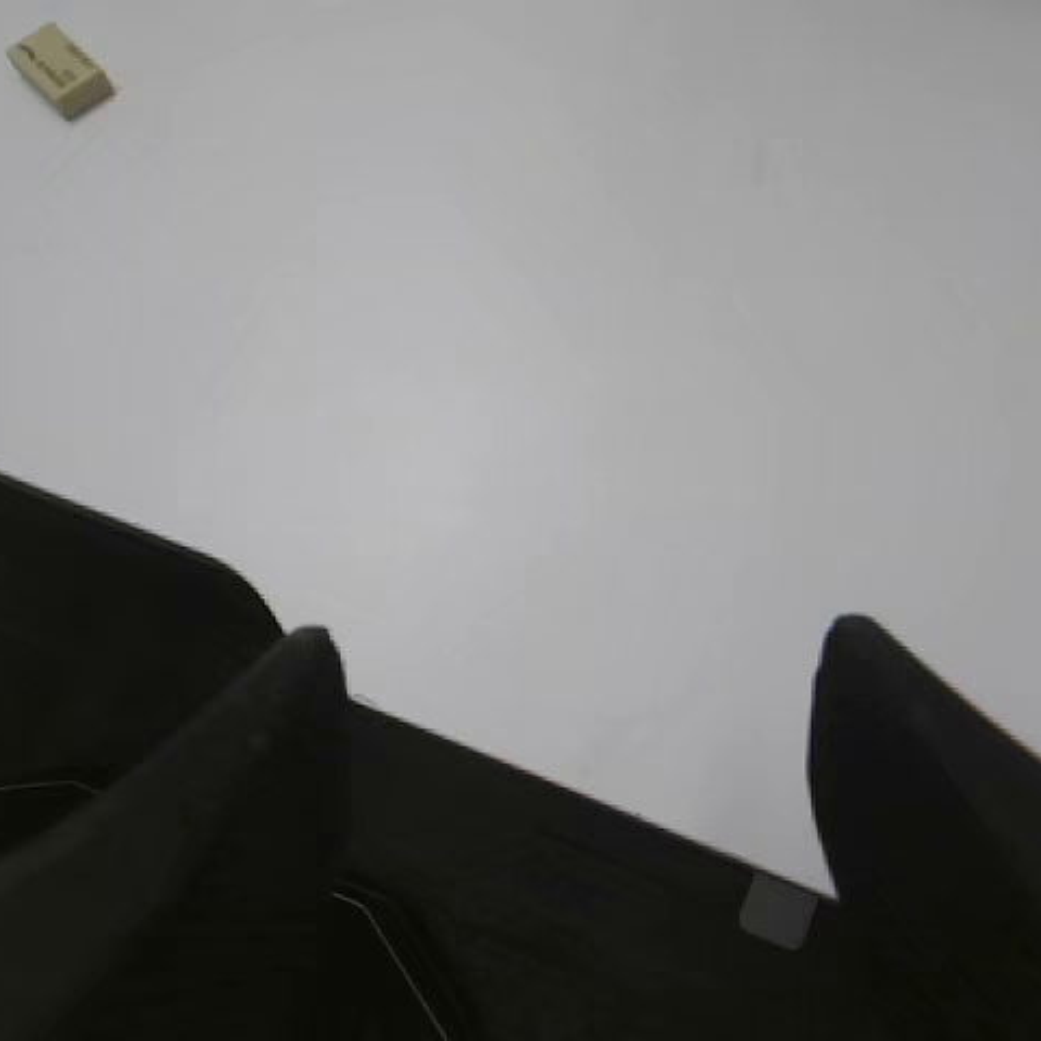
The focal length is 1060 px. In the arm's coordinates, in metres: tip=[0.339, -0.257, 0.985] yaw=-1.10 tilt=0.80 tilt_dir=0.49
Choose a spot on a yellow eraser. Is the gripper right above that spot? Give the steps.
Yellow eraser: pixel (57, 66)
Going straight down, the gripper lands at: (588, 874)
Error right in the picture ≈ -0.188 m
Error up in the picture ≈ 0.262 m
Picture right, in the arm's axes = (cos(yaw), sin(yaw)) = (cos(-1.10), sin(-1.10)) = (0.454, -0.891)
Picture up, in the arm's axes = (-sin(yaw), cos(yaw)) = (0.891, 0.454)
Move = error right · picture right + error up · picture up = -0.188 · (0.454, -0.891) + 0.262 · (0.891, 0.454) = (0.148, 0.286) m
Goal = tip + move = (0.339, -0.257) + (0.148, 0.286) = (0.487, 0.029) m
Length of the move = √(0.148² + 0.286²) = 0.322 m
Lined up (within 0.02 m)? 0.322 ≥ 0.02, so no
